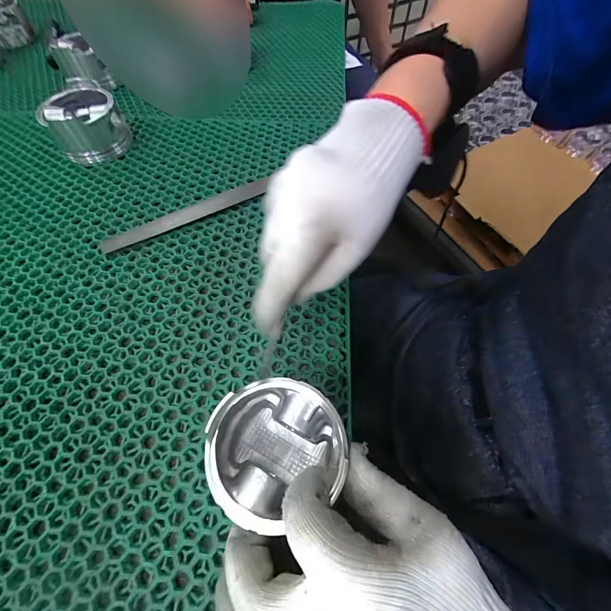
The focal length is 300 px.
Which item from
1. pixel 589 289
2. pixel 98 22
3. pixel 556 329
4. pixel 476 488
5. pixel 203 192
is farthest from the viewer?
pixel 98 22

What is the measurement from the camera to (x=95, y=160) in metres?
0.347

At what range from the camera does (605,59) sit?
19.1cm

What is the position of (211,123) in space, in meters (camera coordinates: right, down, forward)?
(-0.119, -0.229, 0.384)

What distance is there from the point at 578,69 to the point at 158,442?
14.96 inches

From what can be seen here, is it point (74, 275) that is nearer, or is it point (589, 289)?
point (589, 289)

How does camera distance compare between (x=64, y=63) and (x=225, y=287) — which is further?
(x=64, y=63)

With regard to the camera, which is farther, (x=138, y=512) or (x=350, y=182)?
(x=138, y=512)

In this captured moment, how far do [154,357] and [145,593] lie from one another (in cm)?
14.4

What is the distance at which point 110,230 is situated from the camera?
0.301 meters

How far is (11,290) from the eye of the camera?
0.267 meters

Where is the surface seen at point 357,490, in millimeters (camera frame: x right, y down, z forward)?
(28, 97, 160)

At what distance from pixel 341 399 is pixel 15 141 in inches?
18.93

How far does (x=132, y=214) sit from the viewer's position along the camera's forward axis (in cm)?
31.1

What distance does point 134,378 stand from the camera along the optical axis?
0.232 metres

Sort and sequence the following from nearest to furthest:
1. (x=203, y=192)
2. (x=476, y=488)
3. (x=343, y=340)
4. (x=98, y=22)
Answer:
(x=343, y=340), (x=476, y=488), (x=203, y=192), (x=98, y=22)

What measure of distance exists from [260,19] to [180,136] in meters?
0.319

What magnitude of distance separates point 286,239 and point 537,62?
0.228 m

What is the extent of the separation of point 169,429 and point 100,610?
9.7cm

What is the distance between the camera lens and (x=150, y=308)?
0.856 feet

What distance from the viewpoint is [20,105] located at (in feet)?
1.342

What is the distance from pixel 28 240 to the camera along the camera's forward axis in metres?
0.295

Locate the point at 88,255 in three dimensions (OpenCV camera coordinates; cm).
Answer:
(-20.4, -4.7, 28.6)
